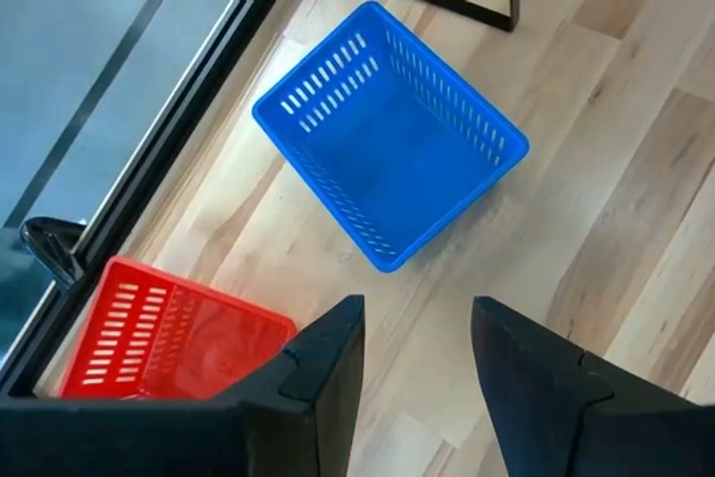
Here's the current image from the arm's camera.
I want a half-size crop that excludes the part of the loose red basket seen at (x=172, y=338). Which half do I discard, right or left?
left
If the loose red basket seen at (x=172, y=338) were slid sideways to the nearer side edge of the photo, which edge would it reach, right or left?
left
